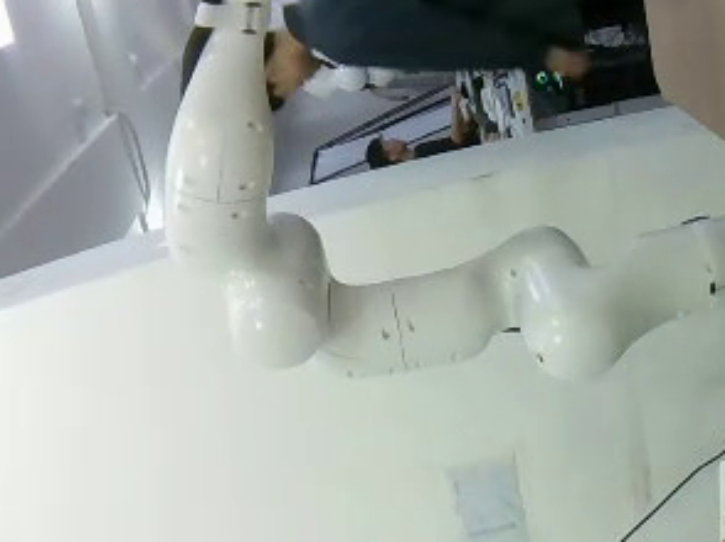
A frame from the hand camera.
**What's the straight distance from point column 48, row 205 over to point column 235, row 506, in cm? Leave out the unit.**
174.4

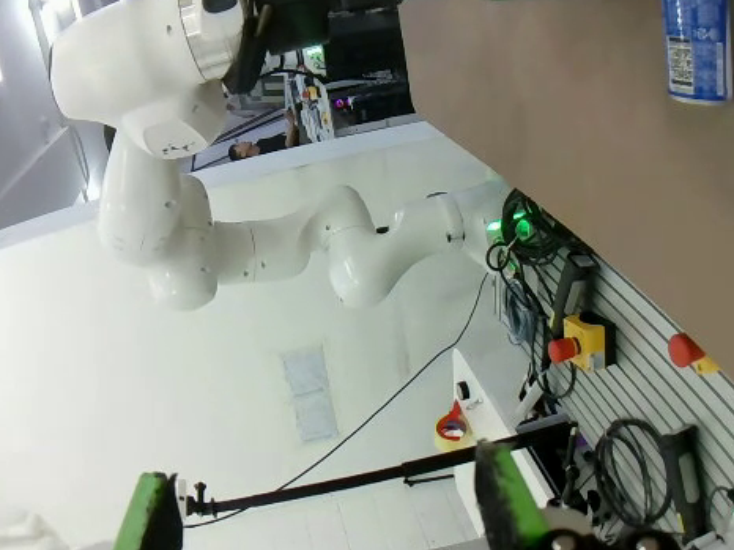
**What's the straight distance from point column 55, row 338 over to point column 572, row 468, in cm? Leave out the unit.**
207.1

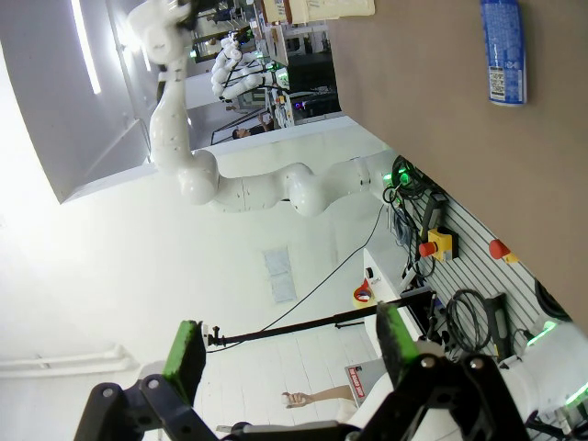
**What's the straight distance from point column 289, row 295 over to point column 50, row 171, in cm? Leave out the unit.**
218.2

